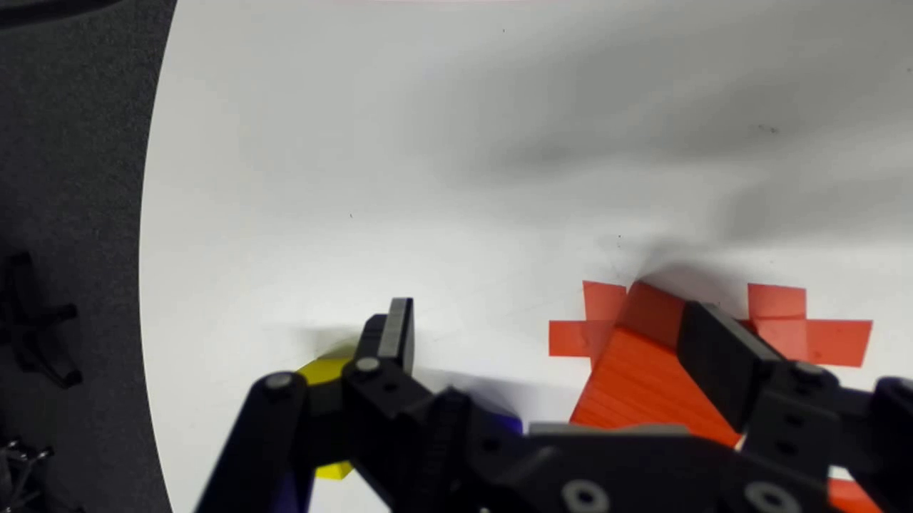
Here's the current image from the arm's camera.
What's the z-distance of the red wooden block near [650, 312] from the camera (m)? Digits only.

0.204

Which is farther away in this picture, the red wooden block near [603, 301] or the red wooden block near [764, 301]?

red wooden block near [603, 301]

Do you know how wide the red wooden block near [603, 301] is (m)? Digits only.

0.017

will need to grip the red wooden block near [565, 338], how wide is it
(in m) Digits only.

0.017

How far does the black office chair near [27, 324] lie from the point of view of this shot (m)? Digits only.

2.079

